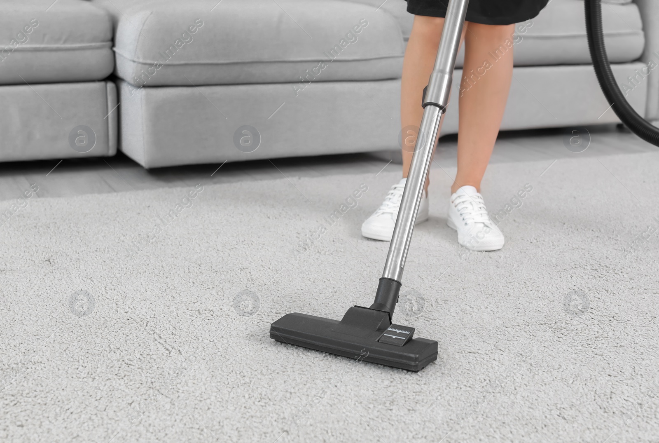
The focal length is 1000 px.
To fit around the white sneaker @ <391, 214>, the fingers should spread 0.3 ft.
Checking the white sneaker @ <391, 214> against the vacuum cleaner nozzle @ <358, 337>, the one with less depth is the vacuum cleaner nozzle.
